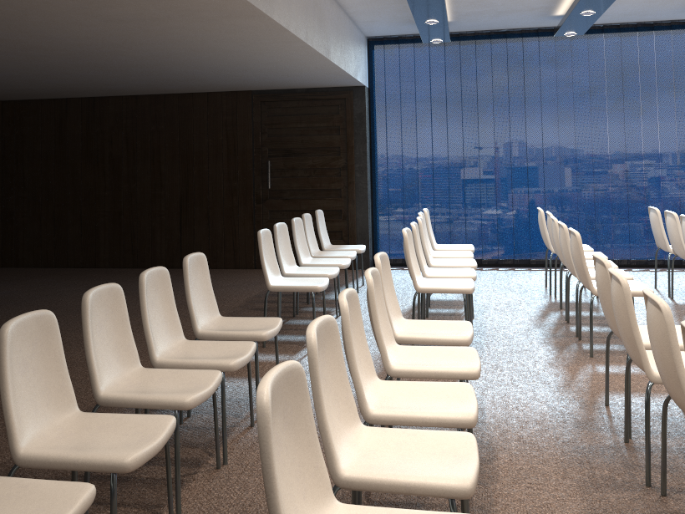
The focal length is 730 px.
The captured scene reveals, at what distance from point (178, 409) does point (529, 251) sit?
7348 mm

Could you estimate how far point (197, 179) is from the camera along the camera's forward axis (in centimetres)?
1017

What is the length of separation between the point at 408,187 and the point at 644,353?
6.65 meters

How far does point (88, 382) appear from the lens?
512 cm

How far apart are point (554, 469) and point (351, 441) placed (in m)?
1.38

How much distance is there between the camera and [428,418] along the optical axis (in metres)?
2.96

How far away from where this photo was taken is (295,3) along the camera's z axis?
5598 millimetres

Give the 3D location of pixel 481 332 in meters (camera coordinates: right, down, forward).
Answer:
(1.16, 0.61, 6.35)

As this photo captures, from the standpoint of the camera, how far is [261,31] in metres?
5.41

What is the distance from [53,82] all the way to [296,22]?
412 cm

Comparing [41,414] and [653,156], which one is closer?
[41,414]

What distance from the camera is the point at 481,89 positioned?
9.59m

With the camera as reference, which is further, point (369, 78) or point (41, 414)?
point (369, 78)

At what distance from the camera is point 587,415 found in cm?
434

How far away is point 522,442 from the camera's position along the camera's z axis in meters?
3.97

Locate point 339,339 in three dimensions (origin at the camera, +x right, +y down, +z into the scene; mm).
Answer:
(-12, 295, 2785)

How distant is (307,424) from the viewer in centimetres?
218

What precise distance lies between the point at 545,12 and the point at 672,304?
139 inches

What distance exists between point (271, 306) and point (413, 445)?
16.4ft

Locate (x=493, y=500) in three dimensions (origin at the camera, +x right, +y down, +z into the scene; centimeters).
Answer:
(64, 101, 335)

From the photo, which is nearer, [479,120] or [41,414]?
[41,414]

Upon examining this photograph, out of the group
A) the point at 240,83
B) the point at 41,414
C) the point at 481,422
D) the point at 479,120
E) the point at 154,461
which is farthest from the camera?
the point at 479,120

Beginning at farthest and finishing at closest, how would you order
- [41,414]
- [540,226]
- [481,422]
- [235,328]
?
[540,226], [235,328], [481,422], [41,414]
